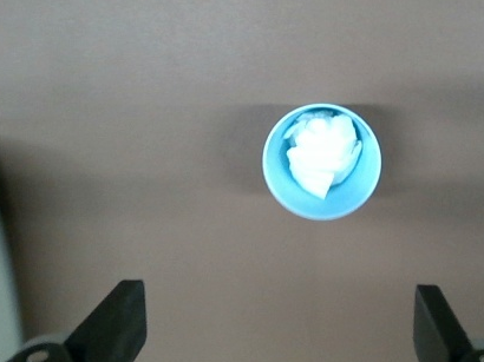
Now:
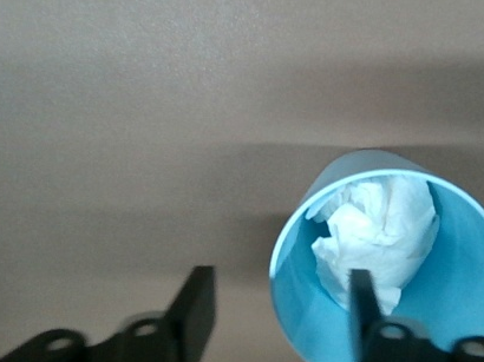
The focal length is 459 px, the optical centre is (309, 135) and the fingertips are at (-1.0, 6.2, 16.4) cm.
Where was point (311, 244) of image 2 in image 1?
[286, 152]
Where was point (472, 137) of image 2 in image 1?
[386, 98]
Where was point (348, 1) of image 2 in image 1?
[311, 20]
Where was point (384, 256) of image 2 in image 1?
[327, 160]
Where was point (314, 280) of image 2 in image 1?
[289, 175]
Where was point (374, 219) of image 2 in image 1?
[321, 137]
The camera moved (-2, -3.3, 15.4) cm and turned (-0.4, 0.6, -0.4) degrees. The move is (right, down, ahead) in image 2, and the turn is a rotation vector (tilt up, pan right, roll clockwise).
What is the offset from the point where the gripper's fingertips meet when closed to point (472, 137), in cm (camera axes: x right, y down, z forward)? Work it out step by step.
In image 1: (386, 98)
Lens distortion: small
Corrected for the turn = (386, 98) rotated by (0.4, -0.6, 0.4) degrees = (381, 95)
Shift in x = 381 − 472 = -91 px
Pixels from centre = 381 − 309 = 72 px
Depth = (focal length × move right − pixels from centre × move ahead) ÷ shift = (459 × (-2) − 72 × 15.4) ÷ (-91) = (-918 − 1108.8) ÷ (-91) = -2026.8 ÷ (-91) = 22.3 cm
Right of the camera = (x − centre x) × depth ÷ focal length = (472 − 309) × 22.3 ÷ 459 = 7.9 cm
Down from the camera = (y − centre y) × depth ÷ focal length = (137 − 135) × 22.3 ÷ 459 = 0.1 cm
Offset = (right, down, depth) − fingertips = (7.9, 0.1, 22.3) − (-1.0, 6.2, 16.4) = (8.9, -6.1, 5.9) cm
Would the fingertips close on that exact spot? no
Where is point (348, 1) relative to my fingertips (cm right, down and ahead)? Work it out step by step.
In image 1: (311, 20)
Lens distortion: small
Corrected for the turn = (311, 20) rotated by (0.4, -0.6, 0.4) degrees = (307, 17)
Shift in x = 307 − 348 = -41 px
Pixels from centre = 307 − 309 = -2 px
Depth = (focal length × move right − pixels from centre × move ahead) ÷ shift = (459 × (-2) − (-2) × 15.4) ÷ (-41) = (-918 − (-30.8)) ÷ (-41) = -887.2 ÷ (-41) = 21.6 cm
Right of the camera = (x − centre x) × depth ÷ focal length = (348 − 309) × 21.6 ÷ 459 = 1.8 cm
Down from the camera = (y − centre y) × depth ÷ focal length = (1 − 135) × 21.6 ÷ 459 = -6.3 cm
Offset = (right, down, depth) − fingertips = (1.8, -6.3, 21.6) − (-1.0, 6.2, 16.4) = (2.8, -12.5, 5.2) cm
Would the fingertips close on that exact spot? no
